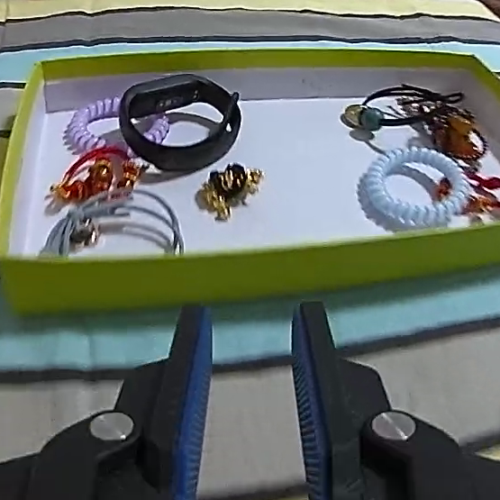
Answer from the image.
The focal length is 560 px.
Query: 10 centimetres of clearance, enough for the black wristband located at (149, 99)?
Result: yes
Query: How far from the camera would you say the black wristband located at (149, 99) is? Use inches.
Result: roughly 11.2 inches
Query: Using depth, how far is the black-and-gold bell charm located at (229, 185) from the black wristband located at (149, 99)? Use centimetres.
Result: roughly 6.7 centimetres
